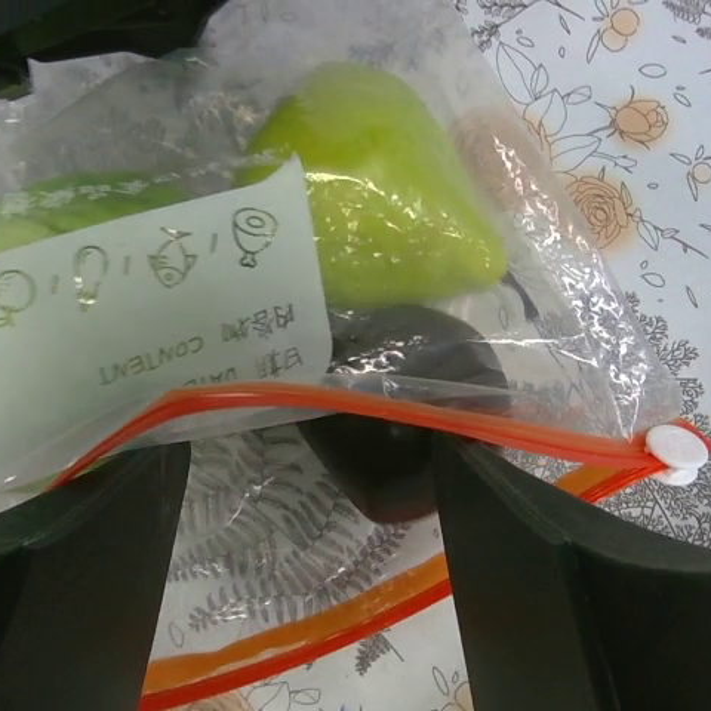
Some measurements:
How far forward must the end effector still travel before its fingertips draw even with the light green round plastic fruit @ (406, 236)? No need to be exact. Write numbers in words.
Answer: Five centimetres.
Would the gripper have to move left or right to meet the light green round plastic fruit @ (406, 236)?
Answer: Right.
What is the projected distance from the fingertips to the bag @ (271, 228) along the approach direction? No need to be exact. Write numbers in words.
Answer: Two centimetres.
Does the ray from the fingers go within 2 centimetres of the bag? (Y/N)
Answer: N.
